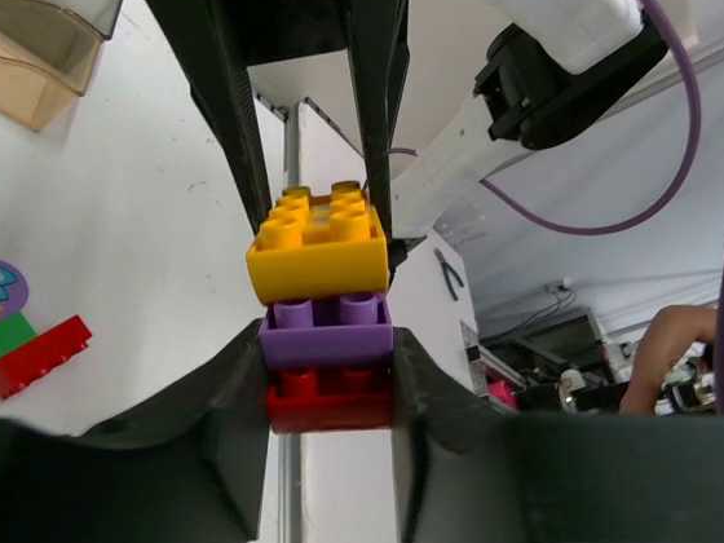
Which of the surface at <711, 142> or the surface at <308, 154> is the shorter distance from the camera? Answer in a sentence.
The surface at <308, 154> is closest.
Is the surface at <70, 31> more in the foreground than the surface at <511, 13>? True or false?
false
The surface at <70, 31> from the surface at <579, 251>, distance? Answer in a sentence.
I get 223.5cm.
